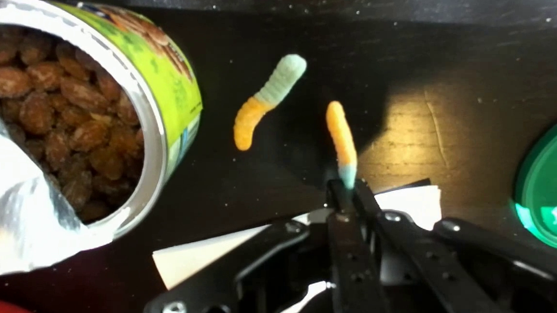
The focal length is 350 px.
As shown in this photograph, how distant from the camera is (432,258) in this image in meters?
0.095

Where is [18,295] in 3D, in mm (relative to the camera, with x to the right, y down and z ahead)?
(-156, 84, 215)

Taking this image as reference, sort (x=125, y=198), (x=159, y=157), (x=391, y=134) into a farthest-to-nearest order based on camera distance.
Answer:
(x=391, y=134), (x=125, y=198), (x=159, y=157)

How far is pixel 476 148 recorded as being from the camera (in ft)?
0.599

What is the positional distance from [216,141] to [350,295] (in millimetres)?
118

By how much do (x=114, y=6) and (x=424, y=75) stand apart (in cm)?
14.5

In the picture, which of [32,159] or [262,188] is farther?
[262,188]

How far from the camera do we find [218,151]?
0.183m

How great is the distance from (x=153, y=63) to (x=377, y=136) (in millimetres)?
111

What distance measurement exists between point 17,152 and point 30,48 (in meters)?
0.038

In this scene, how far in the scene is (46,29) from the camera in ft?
0.340

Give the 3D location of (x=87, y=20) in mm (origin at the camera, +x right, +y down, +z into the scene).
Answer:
(-56, -40, 105)

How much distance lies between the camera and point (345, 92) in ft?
0.565

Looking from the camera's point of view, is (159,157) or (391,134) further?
(391,134)

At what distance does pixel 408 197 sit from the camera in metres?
0.192

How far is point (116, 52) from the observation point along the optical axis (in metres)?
0.105

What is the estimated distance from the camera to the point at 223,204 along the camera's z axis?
193 millimetres

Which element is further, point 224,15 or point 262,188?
point 262,188

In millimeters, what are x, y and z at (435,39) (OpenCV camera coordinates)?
(73, -54, 164)

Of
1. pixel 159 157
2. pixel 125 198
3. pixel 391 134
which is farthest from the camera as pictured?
pixel 391 134

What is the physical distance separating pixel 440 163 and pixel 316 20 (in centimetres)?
9.8

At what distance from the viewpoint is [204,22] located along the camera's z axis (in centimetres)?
16.1

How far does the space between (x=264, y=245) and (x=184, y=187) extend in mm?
93
